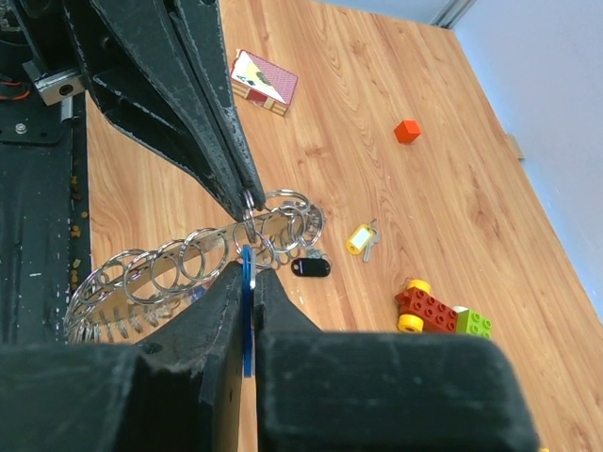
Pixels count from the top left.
Find the distance between point column 495, row 19 and the camera. Measure in mm. Answer: 795 mm
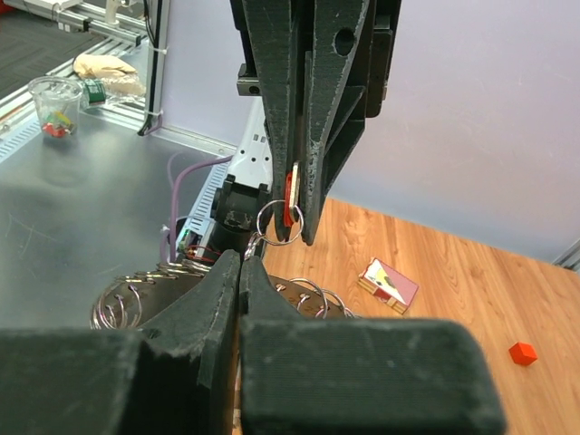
Find the distance between point column 227, row 145 and the camera. Measure in mm. Answer: 864 mm
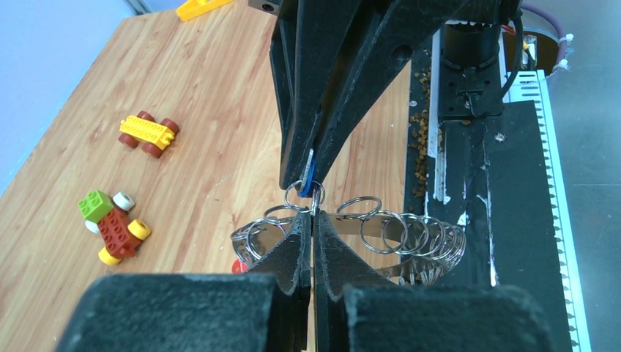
Find the distance between point column 178, row 87 and the camera. Measure in mm. Answer: 572 mm
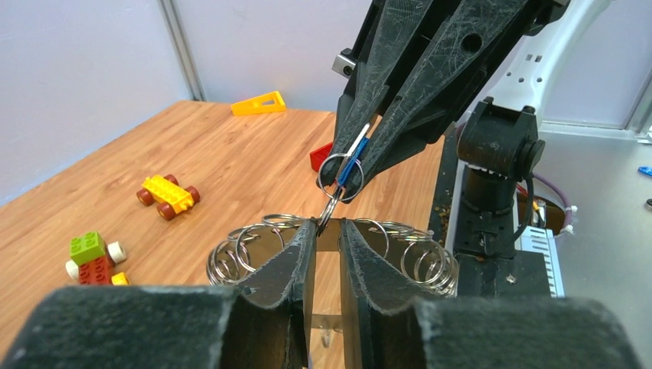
Find the distance between point column 536, row 108 and the camera. Measure in mm. Answer: 372 mm
